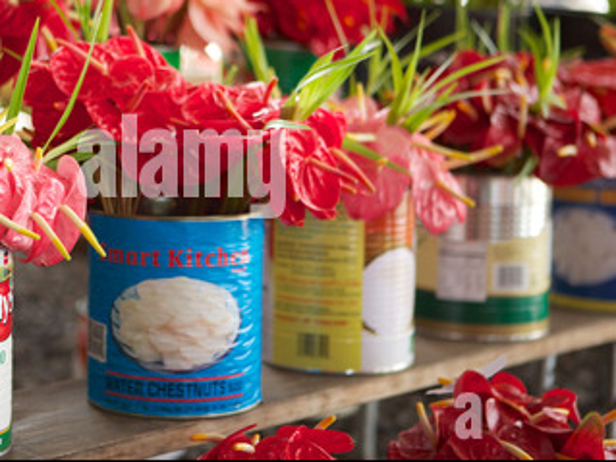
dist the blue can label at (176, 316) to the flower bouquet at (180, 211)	0.10 metres
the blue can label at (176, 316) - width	0.15 metres
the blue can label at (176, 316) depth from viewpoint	1.58 metres
